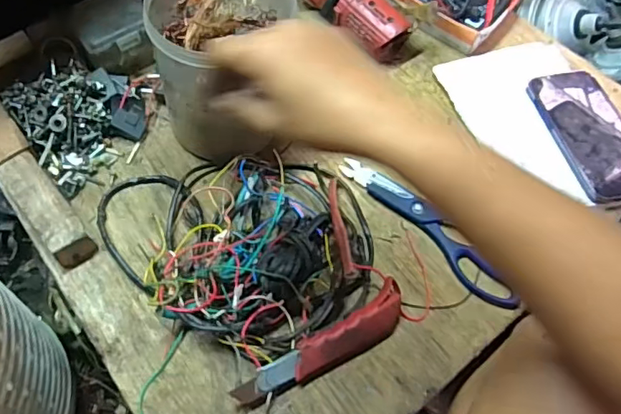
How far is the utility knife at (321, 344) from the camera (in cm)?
47.0
